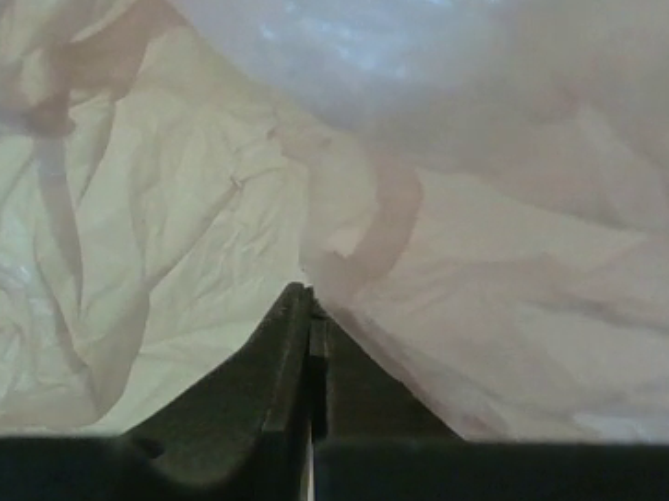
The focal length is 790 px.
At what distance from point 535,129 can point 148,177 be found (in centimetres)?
9.2

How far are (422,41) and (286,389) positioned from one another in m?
0.11

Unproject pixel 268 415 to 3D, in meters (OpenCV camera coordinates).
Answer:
(-0.007, 0.018, 0.086)

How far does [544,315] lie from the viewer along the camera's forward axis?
186 mm

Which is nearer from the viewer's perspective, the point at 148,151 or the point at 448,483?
the point at 448,483

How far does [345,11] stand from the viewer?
181 mm

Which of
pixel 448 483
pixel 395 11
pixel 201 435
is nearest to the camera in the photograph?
pixel 448 483

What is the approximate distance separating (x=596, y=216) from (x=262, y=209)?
7.9 centimetres

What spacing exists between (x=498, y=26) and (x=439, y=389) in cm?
8.3

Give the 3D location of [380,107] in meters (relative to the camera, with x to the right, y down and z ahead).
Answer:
(0.011, -0.034, 0.185)

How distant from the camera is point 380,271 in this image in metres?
0.19

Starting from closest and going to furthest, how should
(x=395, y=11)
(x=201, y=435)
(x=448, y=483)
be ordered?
(x=448, y=483) → (x=201, y=435) → (x=395, y=11)

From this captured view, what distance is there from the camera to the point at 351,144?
19.2 cm

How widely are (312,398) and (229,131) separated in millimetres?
105

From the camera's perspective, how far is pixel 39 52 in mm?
188

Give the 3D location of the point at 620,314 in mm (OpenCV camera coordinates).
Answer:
(67, 15, 185)

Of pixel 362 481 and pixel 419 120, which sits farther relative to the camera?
pixel 419 120

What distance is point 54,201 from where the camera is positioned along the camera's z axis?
194 millimetres

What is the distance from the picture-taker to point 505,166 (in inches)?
7.38

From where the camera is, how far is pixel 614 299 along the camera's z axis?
18.6 centimetres

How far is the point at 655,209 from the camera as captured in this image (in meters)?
0.18

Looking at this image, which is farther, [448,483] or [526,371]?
[526,371]

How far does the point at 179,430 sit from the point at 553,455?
0.181 ft
